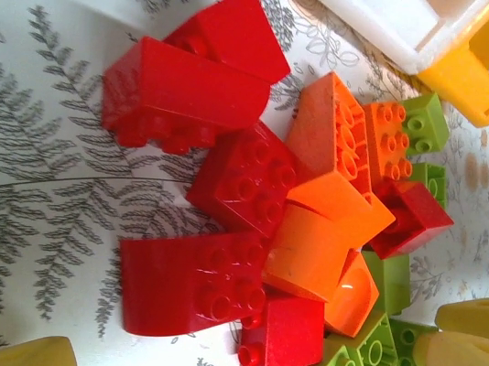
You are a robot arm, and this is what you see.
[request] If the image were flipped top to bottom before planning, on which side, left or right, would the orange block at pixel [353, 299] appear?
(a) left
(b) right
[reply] b
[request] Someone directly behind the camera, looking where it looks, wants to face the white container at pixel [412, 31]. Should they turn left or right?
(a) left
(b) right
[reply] b
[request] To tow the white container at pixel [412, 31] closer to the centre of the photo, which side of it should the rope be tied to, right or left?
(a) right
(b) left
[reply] b
